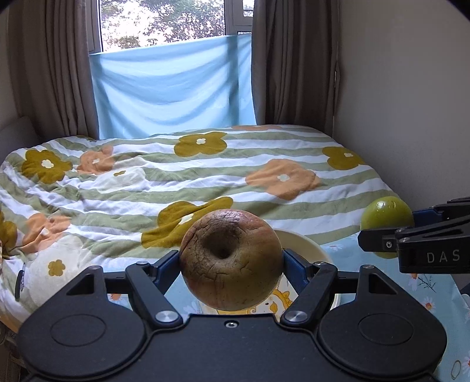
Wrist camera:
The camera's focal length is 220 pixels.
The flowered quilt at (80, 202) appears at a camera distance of 76.9 centimetres.
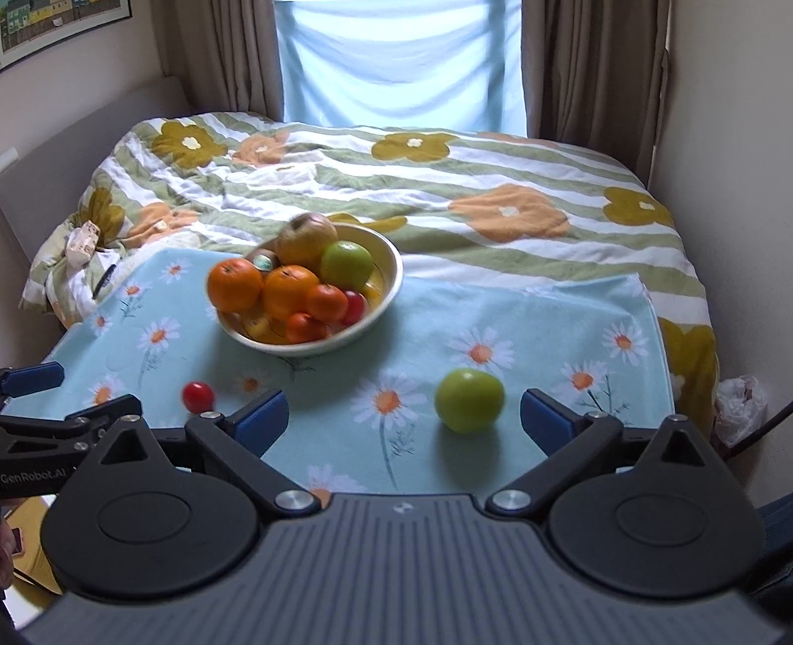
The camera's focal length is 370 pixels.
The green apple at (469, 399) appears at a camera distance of 25.1 centimetres.
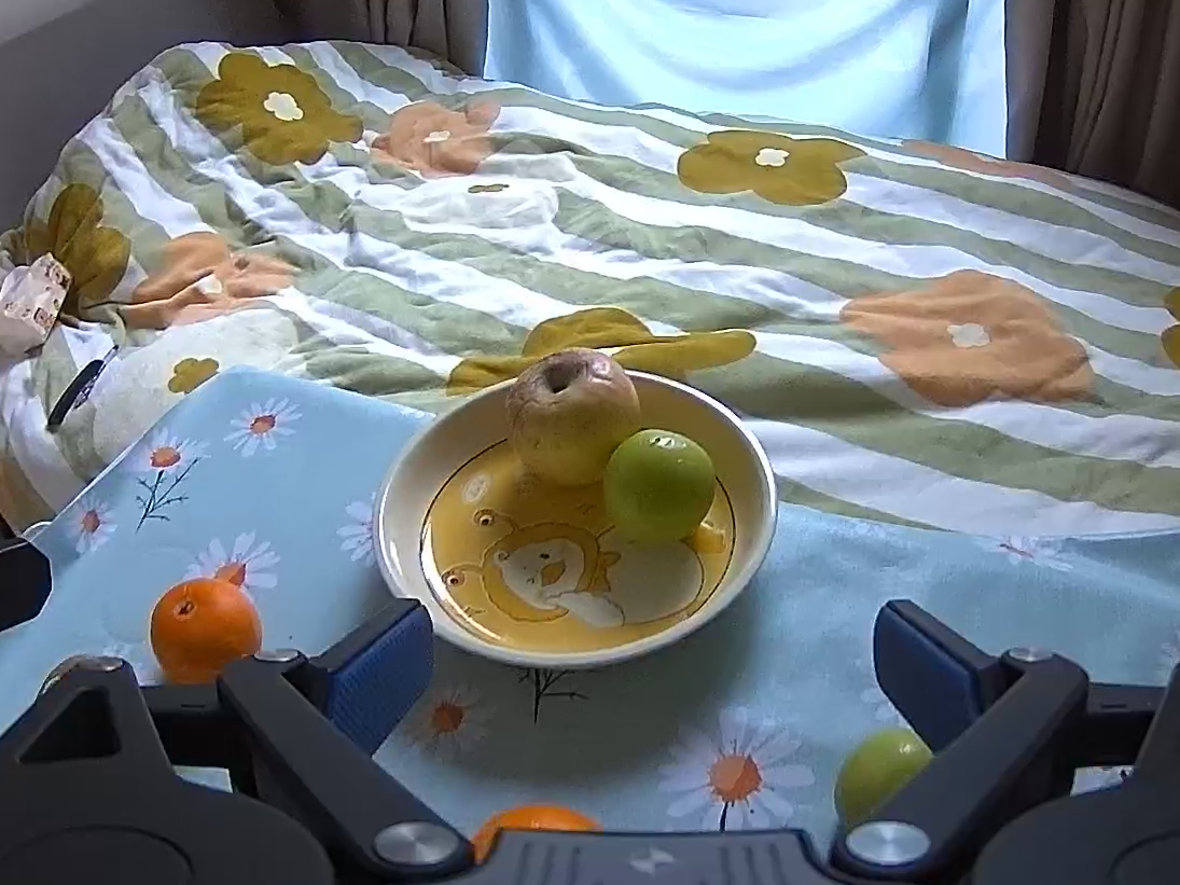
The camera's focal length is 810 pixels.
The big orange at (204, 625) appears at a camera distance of 31.9 centimetres.
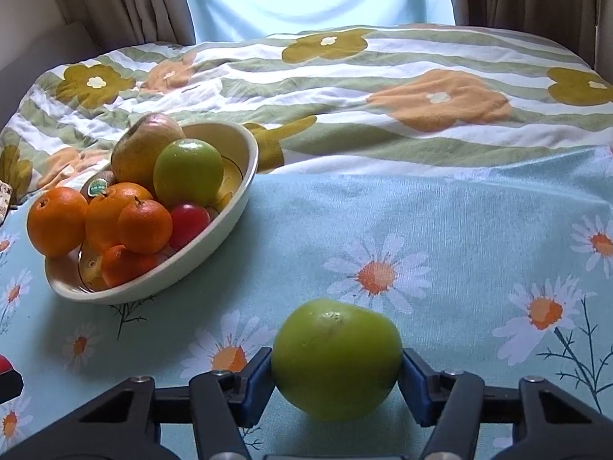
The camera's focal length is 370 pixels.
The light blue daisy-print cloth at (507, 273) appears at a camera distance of 19.3 centimetres.
